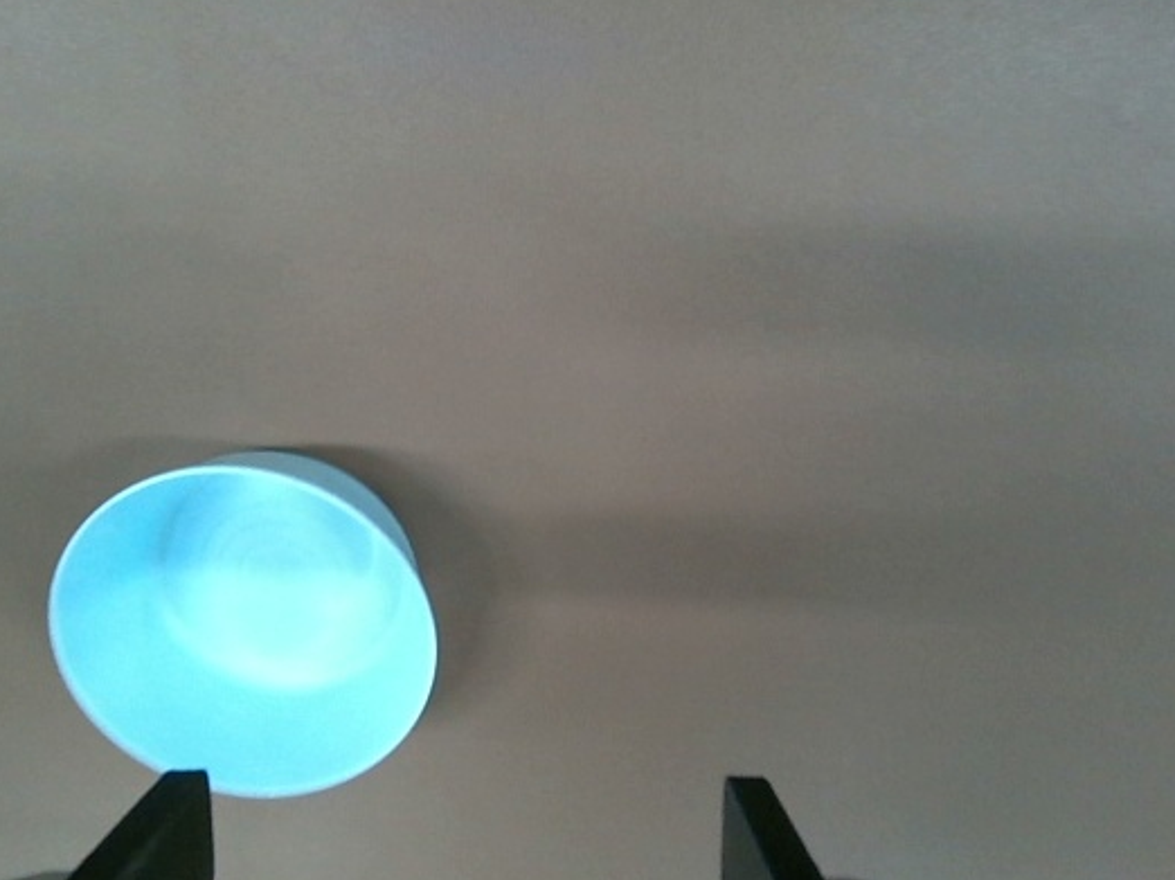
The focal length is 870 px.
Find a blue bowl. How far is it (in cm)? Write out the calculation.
Location: (244, 633)
Edge pixels: (198, 466), (286, 794)
Apparent size = √((286 − 198)² + (794 − 466)²) = 340 px
True size ≈ 11.5 cm
Depth = focal length × true size ÷ apparent size = 870 × 11.5 ÷ 340 = 29.4 cm
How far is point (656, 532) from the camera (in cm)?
30.6
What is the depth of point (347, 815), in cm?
35.4
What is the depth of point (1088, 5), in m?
0.244
